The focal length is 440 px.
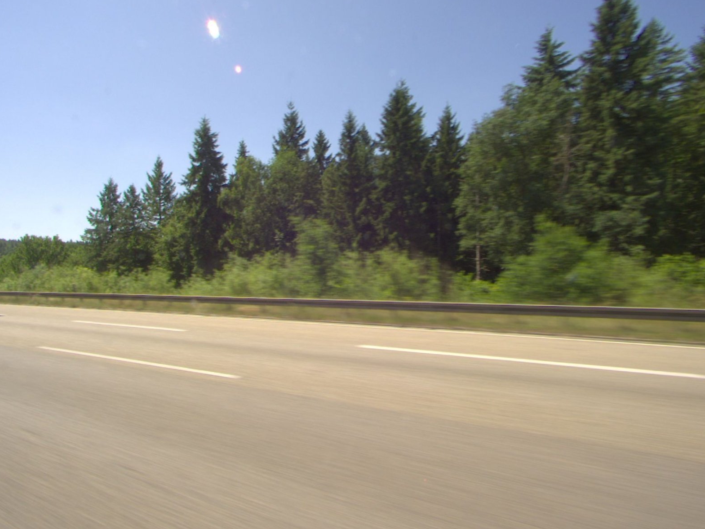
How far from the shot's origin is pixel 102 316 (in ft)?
59.7

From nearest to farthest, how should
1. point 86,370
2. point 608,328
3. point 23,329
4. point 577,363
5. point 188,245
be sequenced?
1. point 86,370
2. point 577,363
3. point 608,328
4. point 23,329
5. point 188,245

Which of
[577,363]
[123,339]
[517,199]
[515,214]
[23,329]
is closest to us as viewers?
[577,363]

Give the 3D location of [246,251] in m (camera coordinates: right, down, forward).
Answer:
(-17.82, -2.16, 73.22)

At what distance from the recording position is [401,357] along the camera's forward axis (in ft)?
29.0

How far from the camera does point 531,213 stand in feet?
117

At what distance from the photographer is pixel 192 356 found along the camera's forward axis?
8684 millimetres

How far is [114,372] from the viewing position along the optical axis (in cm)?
700

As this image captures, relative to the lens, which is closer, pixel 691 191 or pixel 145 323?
pixel 145 323

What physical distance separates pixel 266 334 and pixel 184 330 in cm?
280

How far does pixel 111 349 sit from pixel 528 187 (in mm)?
32802

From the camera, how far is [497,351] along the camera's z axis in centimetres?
956

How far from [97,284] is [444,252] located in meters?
35.3

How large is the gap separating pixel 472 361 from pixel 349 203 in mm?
44270

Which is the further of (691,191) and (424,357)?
(691,191)

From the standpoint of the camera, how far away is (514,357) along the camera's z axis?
878cm

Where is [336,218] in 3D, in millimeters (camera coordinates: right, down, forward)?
(-1807, -4882, 48552)

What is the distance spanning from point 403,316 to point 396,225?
112 ft

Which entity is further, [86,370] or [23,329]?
[23,329]

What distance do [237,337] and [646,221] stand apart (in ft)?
107

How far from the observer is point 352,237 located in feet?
167

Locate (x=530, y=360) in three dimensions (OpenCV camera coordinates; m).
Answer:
(3.38, 1.75, 8.56)

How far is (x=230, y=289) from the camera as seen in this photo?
81.1 ft
